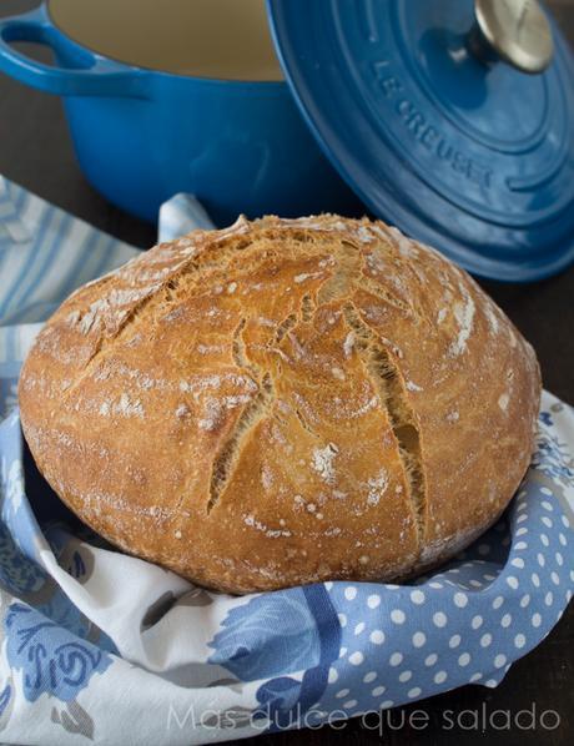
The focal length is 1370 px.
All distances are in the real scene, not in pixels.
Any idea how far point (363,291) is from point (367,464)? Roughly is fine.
Approximately 0.08 meters.
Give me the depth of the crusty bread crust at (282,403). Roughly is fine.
Approximately 0.58 meters.
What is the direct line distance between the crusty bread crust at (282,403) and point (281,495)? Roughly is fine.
Approximately 0.04 meters.
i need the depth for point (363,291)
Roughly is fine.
Approximately 0.62 meters.
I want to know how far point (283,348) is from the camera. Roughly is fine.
Approximately 0.59 meters.
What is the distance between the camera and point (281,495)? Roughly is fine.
Approximately 0.58 meters.
